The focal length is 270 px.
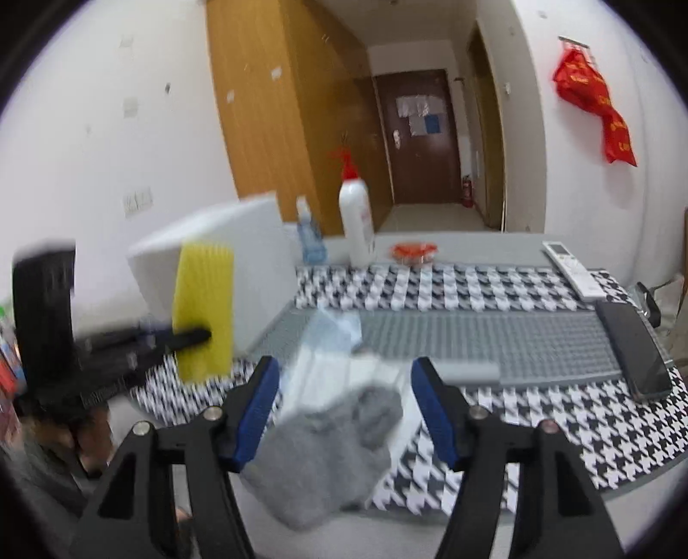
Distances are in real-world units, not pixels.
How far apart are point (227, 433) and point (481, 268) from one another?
0.42 m

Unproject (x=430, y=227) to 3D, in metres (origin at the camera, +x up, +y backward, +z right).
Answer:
(0.724, -2.747, 0.953)

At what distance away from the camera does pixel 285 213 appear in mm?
1610

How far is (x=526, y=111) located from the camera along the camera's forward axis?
906 mm

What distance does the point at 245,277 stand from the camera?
300 mm

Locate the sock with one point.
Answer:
[327, 447]

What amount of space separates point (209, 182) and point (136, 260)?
1.39 meters

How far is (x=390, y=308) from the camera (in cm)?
34.0

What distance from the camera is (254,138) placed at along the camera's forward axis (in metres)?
1.37

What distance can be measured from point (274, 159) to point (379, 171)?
1.88m

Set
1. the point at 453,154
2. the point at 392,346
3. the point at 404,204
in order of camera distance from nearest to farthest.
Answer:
the point at 392,346 < the point at 453,154 < the point at 404,204

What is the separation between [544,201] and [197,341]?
1469 mm

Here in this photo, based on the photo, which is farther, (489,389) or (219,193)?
(219,193)

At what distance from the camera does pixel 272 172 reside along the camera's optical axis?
1472 mm

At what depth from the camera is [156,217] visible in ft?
3.46

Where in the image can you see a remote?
(572,268)

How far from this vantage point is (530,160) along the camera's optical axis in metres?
1.05

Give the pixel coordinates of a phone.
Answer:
(636, 348)

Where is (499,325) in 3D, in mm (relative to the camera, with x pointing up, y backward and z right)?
(-38, -268, 180)

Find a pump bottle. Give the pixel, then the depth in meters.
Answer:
(356,228), 0.416 meters

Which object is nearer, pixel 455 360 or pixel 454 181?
pixel 455 360
